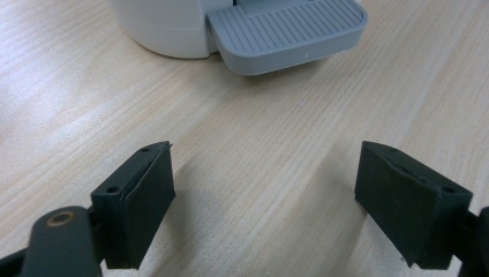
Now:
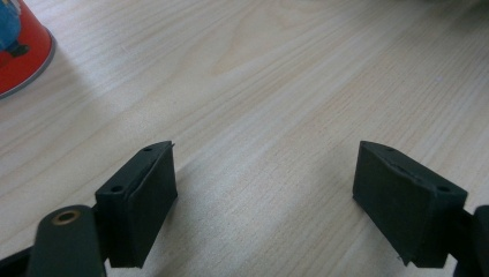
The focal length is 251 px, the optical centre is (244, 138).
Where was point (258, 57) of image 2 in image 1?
[110, 99]
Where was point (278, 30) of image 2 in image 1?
[138, 63]
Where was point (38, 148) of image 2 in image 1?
out of view
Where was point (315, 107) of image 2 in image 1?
hidden
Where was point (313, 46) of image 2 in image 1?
[174, 78]
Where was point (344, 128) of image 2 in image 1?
[192, 175]
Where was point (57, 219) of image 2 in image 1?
on the gripper
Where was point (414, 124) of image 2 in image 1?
[271, 158]
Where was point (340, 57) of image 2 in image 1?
[202, 87]
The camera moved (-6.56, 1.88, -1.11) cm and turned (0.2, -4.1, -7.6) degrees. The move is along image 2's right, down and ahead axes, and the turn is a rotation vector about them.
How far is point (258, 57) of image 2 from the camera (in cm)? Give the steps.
Match in image 1: (110, 99)
Lens distortion: small
With the camera's turn undone = (110, 99) rotated by (-0.2, 4.1, 7.6) degrees = (138, 86)
Shift in x = 138 - 258 = -120 px
Pixels from centre = 138 - 244 = -106 px
Depth = (focal length * move right - pixels from centre * move ahead) / shift = (251 * (-6.56) - (-106) * (-1.11)) / (-120) = (-1646.56 - 117.66) / (-120) = -1764.22 / (-120) = 14.7 cm
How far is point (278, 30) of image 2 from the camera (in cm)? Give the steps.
Match in image 1: (138, 63)
Lens distortion: small
With the camera's turn undone = (138, 63) rotated by (-0.2, 4.1, 7.6) degrees = (169, 54)
Shift in x = 169 - 278 = -109 px
Pixels from centre = 169 - 244 = -75 px
Depth = (focal length * move right - pixels from centre * move ahead) / shift = (251 * (-6.56) - (-75) * (-1.11)) / (-109) = (-1646.56 - 83.25) / (-109) = -1729.81 / (-109) = 15.9 cm
